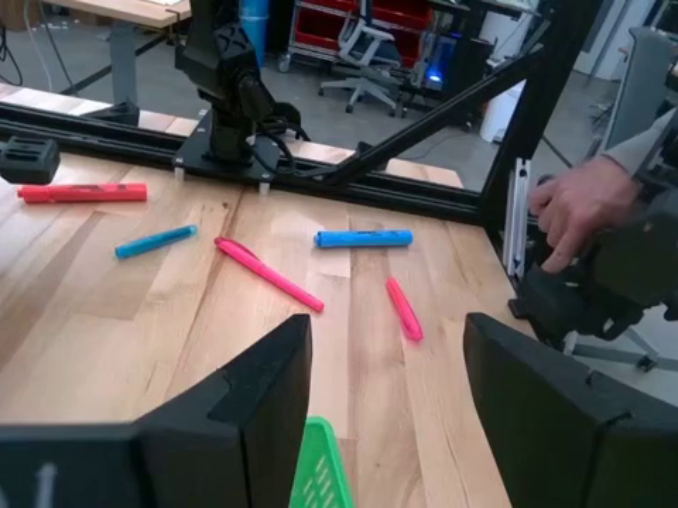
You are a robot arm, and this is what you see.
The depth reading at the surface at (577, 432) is 62 millimeters.
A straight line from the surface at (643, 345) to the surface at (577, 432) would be 2271 millimeters long.
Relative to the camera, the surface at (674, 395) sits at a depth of 1699 millimeters.
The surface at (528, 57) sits 521 millimeters from the camera.
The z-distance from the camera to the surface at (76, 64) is 2959 millimeters.
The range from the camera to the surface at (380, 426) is 340 millimeters.
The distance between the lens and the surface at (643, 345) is 1908 millimeters.
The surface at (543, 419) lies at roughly 71 millimeters from the camera.
